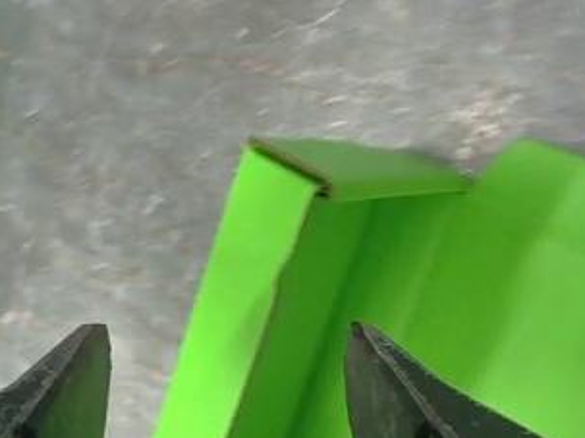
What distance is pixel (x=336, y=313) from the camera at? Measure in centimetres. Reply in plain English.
Pixel (x=336, y=313) has a depth from the camera of 24.1 centimetres.
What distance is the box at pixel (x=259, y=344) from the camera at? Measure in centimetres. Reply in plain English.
The box at pixel (x=259, y=344) has a depth from the camera of 16.7 centimetres.
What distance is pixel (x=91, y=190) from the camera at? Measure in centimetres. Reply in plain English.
Pixel (x=91, y=190) has a depth from the camera of 30.6 centimetres.
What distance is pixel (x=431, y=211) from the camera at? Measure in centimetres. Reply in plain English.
Pixel (x=431, y=211) has a depth from the camera of 22.9 centimetres.
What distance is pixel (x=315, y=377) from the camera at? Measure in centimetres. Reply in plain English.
Pixel (x=315, y=377) has a depth from the camera of 24.7 centimetres.
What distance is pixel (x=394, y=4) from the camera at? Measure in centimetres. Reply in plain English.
Pixel (x=394, y=4) has a depth from the camera of 23.5 centimetres.
